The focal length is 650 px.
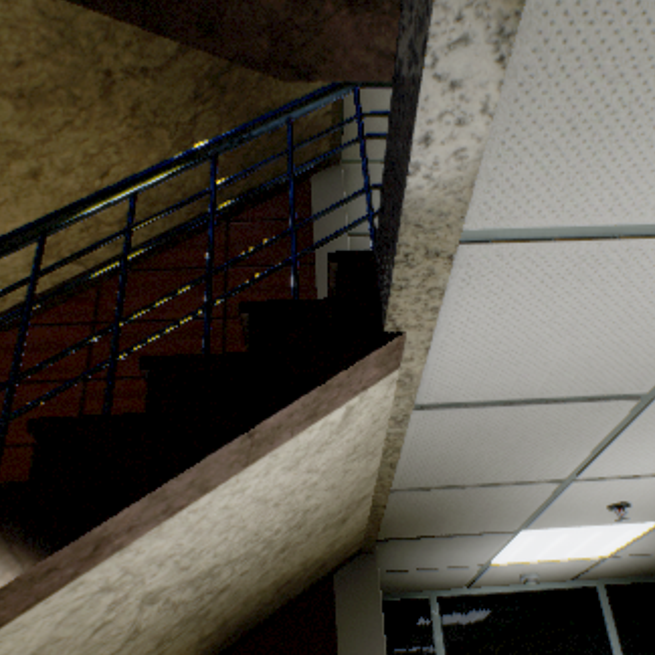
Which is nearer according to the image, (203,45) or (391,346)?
(203,45)

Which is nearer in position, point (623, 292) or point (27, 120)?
point (623, 292)

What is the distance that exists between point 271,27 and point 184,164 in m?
1.00

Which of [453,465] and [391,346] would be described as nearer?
[391,346]

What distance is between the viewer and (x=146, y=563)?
6.34 ft

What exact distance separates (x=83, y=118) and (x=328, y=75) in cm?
319

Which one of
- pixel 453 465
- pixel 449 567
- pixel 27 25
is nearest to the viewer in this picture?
pixel 453 465

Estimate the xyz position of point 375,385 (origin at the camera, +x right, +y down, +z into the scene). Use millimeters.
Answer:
(154, 191, 2036)

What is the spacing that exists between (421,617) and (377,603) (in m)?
2.10

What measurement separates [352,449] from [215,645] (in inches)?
69.7

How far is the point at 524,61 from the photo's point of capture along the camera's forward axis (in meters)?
1.26

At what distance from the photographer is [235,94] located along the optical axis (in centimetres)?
480

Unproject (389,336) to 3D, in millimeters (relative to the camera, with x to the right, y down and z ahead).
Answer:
(182, 34, 1869)

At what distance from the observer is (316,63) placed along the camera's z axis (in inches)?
58.8

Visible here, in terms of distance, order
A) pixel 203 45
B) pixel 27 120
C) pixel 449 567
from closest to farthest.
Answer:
pixel 203 45 → pixel 27 120 → pixel 449 567

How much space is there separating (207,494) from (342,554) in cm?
216

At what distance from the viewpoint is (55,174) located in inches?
172

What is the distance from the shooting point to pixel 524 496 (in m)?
3.57

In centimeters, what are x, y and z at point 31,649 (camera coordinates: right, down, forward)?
(-86, 95, 187)

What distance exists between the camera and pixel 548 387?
95.7 inches

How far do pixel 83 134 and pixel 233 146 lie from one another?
7.52 feet

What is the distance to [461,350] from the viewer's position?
2164 mm

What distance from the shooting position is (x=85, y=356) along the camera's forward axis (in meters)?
4.95
